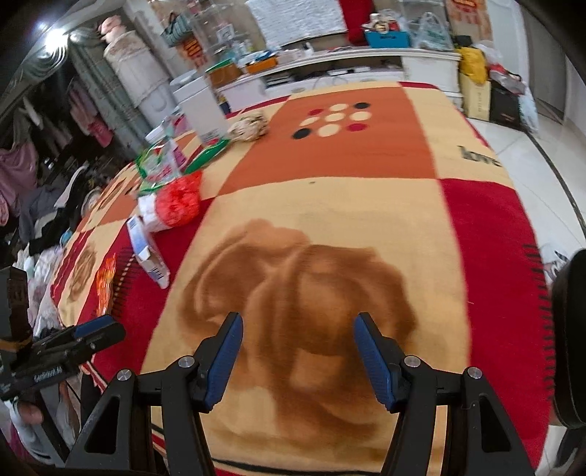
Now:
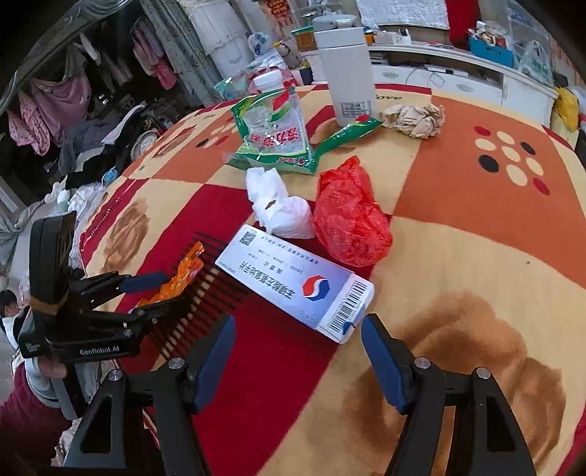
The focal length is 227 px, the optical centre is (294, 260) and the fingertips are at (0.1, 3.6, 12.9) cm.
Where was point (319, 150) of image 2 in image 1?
[185, 173]
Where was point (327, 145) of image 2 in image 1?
[191, 168]
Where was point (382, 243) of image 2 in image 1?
[188, 210]
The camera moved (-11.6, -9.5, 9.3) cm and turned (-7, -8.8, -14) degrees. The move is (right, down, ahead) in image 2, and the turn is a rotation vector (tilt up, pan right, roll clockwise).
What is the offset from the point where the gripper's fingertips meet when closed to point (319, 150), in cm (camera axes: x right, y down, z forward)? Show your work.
In image 1: (185, 173)
Lens distortion: too large to triangulate
Depth by eye ≈ 24.0 cm
Right of the camera ≈ 2.8 cm
Down from the camera ≈ -12.8 cm
Offset = (right, down, depth) − fingertips = (2.8, -12.8, 24.0) − (0.1, 3.6, 12.9) = (2.7, -16.4, 11.1) cm
Between the fingers? no
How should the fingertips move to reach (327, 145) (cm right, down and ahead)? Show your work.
In image 1: (191, 168)
Lens distortion: too large to triangulate
Depth by eye ≈ 24.1 cm
Right of the camera ≈ 3.9 cm
Down from the camera ≈ -13.5 cm
Offset = (right, down, depth) − fingertips = (3.9, -13.5, 24.1) − (0.1, 3.6, 12.9) = (3.8, -17.1, 11.2) cm
Between the fingers? no
